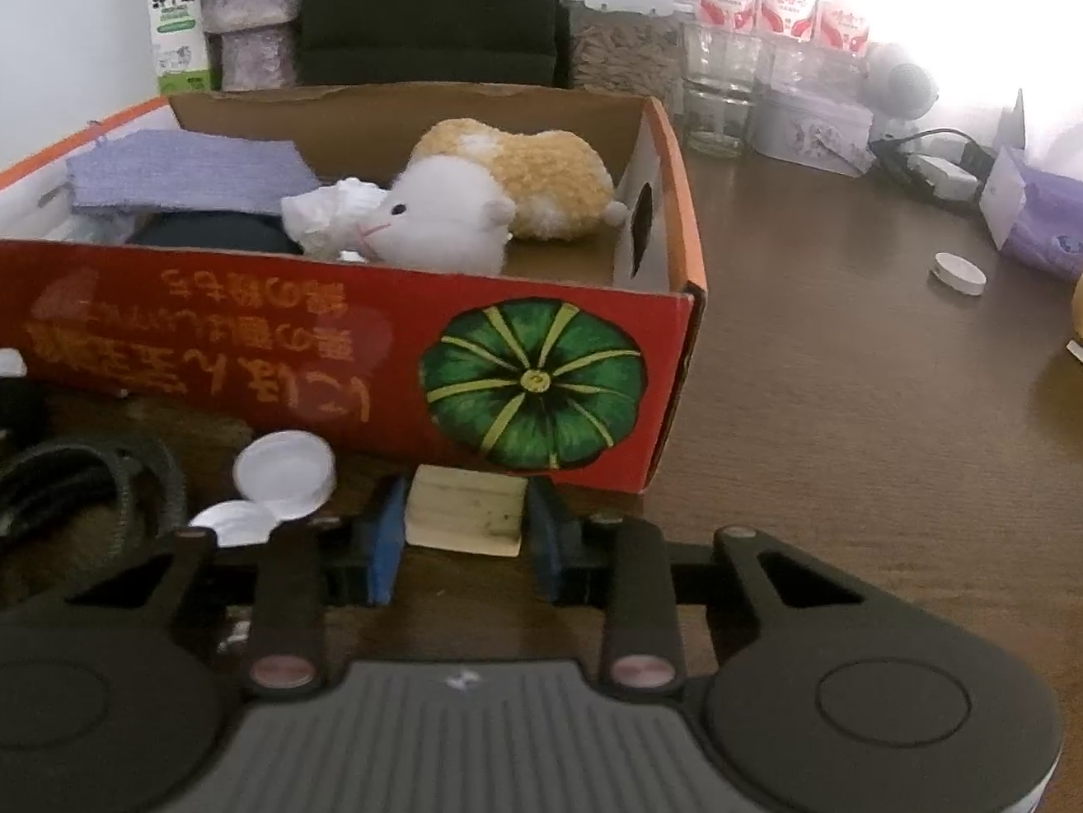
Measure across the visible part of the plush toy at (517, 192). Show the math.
Physical size ≈ 5.0 cm
Opposite edges: (513, 232), (525, 134)
Size in pixels = √((525 - 513)² + (232 - 134)²) = 99 px
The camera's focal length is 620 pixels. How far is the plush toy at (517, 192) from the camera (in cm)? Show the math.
Depth = focal length · physical size / size in pixels = 620 · 5.0 / 99 = 31.3 cm
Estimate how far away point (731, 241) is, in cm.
33.5
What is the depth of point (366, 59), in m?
0.56
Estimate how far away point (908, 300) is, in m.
0.28
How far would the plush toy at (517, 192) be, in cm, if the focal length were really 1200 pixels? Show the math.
Depth = focal length · physical size / size in pixels = 1200 · 5.0 / 99 = 60.6 cm
